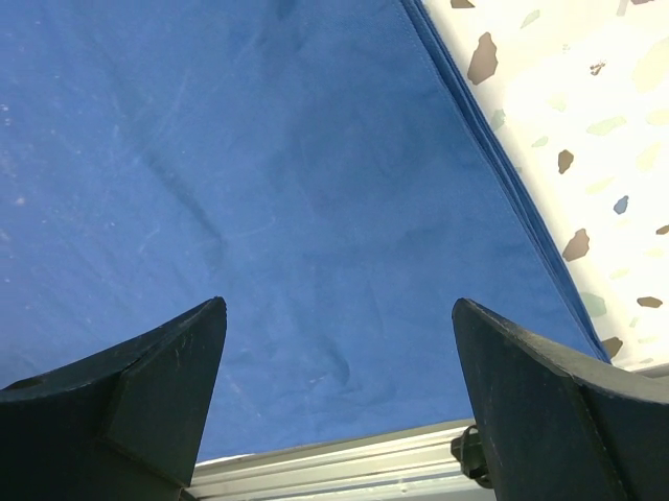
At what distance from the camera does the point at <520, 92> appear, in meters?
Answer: 0.20 m
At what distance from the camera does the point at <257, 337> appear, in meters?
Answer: 0.33 m
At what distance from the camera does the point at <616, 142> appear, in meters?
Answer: 0.20 m
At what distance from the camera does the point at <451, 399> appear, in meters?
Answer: 0.32 m
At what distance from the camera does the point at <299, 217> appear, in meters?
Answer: 0.26 m
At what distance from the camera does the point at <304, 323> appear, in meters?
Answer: 0.31 m
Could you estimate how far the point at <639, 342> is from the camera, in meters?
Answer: 0.26 m
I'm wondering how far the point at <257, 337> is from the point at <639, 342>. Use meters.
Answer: 0.27 m
